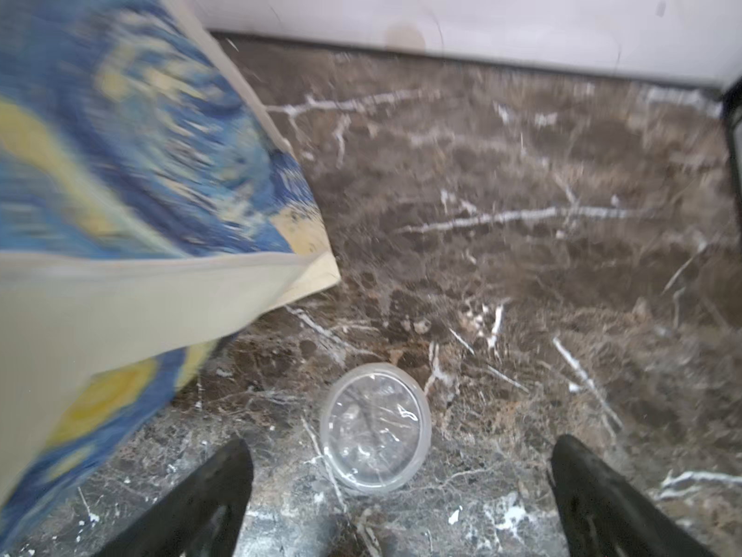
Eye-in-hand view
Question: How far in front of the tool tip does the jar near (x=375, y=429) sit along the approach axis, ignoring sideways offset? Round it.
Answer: 9 centimeters

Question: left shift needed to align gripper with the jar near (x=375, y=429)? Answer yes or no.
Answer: yes

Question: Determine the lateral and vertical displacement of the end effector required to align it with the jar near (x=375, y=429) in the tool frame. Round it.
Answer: left: 2 centimeters, down: 10 centimeters

